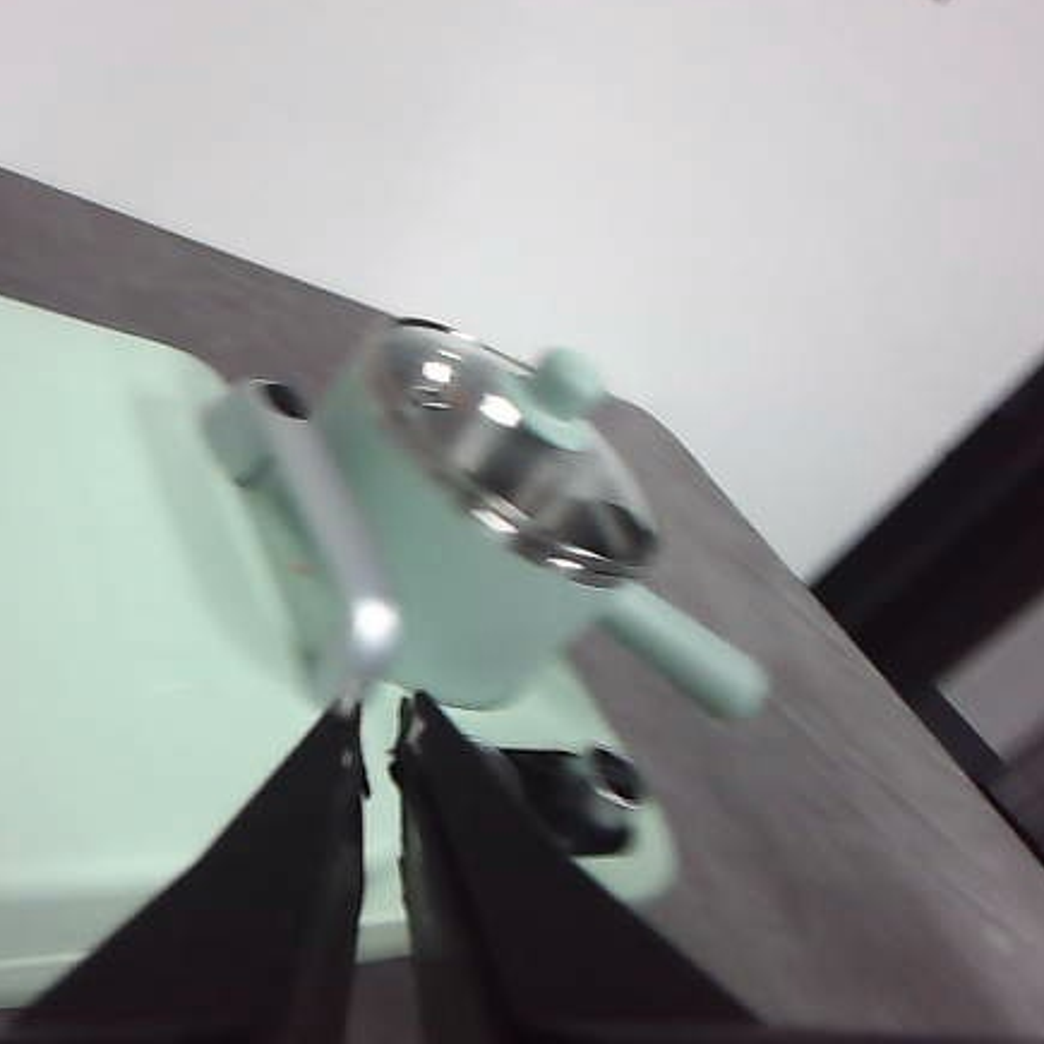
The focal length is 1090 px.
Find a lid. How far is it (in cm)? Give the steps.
Position in the image: (495, 426)
Endpoints: (410, 319), (649, 558)
Size in the image = √((649 - 410)² + (558 - 319)²) = 338 px
Actual size ≈ 15.4 cm
Depth = focal length · actual size / size in the image = 1090 · 15.4 / 338 = 49.7 cm
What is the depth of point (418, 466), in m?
0.409
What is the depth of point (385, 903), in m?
0.339
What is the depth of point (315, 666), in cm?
35.5
